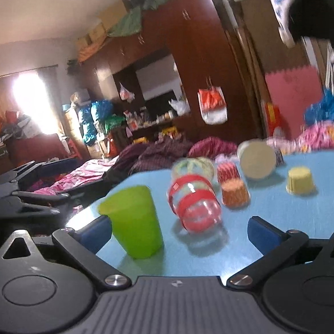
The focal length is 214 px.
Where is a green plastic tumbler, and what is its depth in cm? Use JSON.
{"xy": [135, 219], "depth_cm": 24.6}
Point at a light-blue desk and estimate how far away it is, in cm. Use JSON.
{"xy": [312, 228], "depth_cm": 21.7}
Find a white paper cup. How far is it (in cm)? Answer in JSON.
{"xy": [258, 160], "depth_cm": 36.9}
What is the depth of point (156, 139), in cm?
321.3
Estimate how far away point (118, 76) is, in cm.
332.1
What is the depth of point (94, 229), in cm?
10.7
